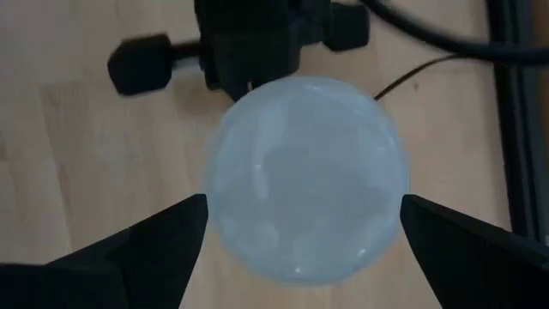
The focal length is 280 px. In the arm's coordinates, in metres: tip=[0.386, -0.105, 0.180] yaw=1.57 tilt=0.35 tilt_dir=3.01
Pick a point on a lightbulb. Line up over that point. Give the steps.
Lightbulb: at (307, 170)
Spot straight below the gripper: (296, 192)
Offset right in the picture ≈ 0.005 m
Offset up in the picture ≈ 0.011 m
Picture right, in the arm's axes = (cos(yaw), sin(yaw)) = (cos(1.57), sin(1.57)) = (0.001, 1.000)
Picture up, in the arm's axes = (-sin(yaw), cos(yaw)) = (-1.000, 0.001)
Move = offset right × picture right + offset up × picture up = 0.005 × (0.001, 1.000) + 0.011 × (-1.000, 0.001) = (-0.011, 0.005) m
New position = tip + move = (0.386, -0.105) + (-0.011, 0.005) = (0.375, -0.100) m
Distance to move = √((-0.011)² + 0.005²) = 0.012 m
Lined up already (within 0.02 m)? 0.012 < 0.02, so yes
